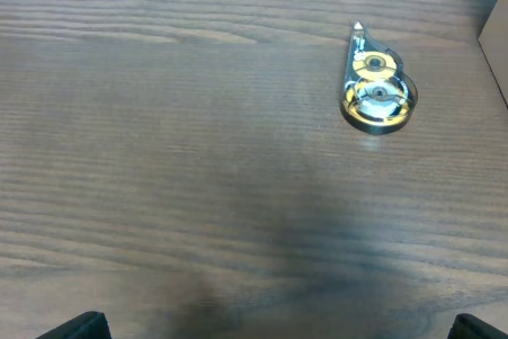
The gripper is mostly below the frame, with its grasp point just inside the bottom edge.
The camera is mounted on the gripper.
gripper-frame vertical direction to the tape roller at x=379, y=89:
up
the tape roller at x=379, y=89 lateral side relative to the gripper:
right
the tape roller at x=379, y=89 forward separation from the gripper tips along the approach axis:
16.8 centimetres
